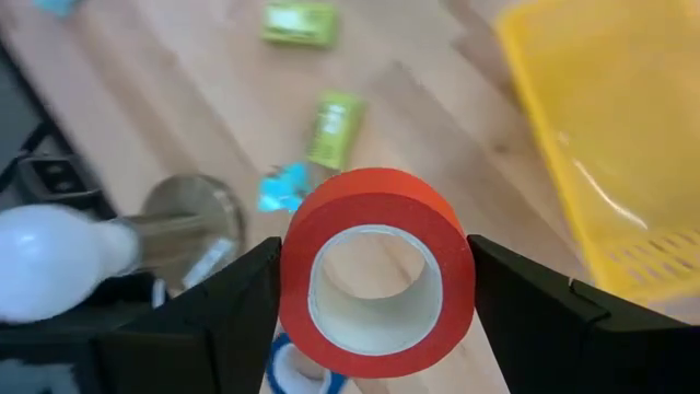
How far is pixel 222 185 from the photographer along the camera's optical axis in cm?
28.9

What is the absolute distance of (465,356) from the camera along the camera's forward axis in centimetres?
24.4

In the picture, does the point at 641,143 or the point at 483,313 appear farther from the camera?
the point at 641,143

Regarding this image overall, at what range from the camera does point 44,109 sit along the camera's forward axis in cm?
35.2

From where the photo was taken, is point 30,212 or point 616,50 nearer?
point 30,212

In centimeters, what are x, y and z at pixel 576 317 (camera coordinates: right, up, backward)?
(4.0, -2.1, -6.2)

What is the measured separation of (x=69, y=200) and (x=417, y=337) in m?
0.322

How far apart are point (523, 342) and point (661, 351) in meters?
0.032

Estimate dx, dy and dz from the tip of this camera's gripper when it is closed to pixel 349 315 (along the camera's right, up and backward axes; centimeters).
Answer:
(-1.0, -2.2, -1.1)

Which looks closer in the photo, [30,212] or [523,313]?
[523,313]

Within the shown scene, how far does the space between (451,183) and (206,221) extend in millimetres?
187

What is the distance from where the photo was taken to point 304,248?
0.100 meters

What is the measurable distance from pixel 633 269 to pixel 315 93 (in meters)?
0.229

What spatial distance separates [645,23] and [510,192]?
0.121m

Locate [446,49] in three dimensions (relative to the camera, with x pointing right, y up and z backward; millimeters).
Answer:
(66, 97, -237)

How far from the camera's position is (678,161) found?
0.664 ft

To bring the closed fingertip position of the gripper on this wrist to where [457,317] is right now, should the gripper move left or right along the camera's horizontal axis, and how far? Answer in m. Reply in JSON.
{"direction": "right", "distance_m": 0.022}

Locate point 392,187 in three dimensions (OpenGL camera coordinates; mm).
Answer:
(13, 2, -103)

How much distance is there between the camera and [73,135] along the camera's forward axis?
1.120ft

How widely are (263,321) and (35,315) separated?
6.62 inches

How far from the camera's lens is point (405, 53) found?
0.805ft

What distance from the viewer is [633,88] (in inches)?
8.15

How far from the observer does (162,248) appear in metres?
0.244

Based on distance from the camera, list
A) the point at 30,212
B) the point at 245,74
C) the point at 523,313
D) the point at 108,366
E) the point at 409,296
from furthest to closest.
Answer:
the point at 245,74 > the point at 30,212 > the point at 409,296 > the point at 523,313 > the point at 108,366

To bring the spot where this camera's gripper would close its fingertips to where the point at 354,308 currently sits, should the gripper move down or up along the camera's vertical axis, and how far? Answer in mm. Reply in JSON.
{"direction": "down", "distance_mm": 21}

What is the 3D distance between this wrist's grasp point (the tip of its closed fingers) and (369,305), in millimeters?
29

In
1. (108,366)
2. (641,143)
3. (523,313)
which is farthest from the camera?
(641,143)
